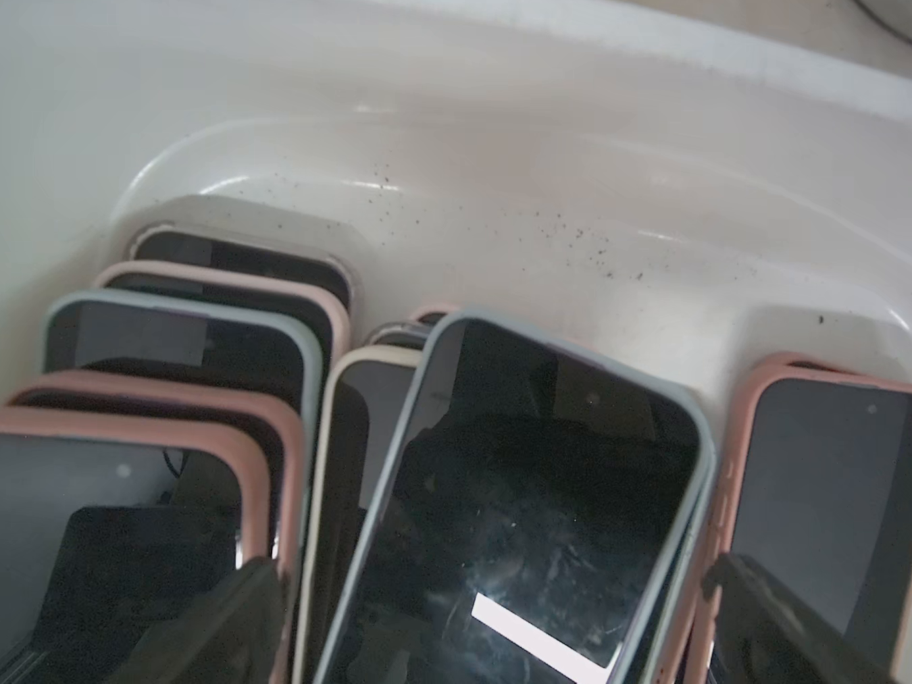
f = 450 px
What's the approach-axis offset to the matte pink-cased phone at column 55, row 423 from the fingertips (cm)?
Answer: 2.0cm
What's the left-right and up-down distance between where the gripper is pointing and the matte pink-cased phone at column 55, row 423?
1: right by 10.6cm, up by 1.5cm
2: left by 10.6cm, up by 1.5cm
Answer: 2
